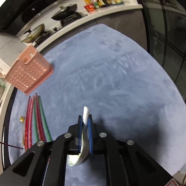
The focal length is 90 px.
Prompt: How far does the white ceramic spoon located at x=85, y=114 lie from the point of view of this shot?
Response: around 0.111 m

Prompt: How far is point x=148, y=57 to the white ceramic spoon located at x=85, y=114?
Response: around 0.205 m

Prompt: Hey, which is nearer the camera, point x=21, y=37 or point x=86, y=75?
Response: point x=86, y=75

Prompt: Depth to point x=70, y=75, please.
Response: around 0.257 m

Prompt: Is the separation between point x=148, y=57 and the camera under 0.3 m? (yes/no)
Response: yes

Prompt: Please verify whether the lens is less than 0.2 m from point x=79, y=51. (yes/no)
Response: no

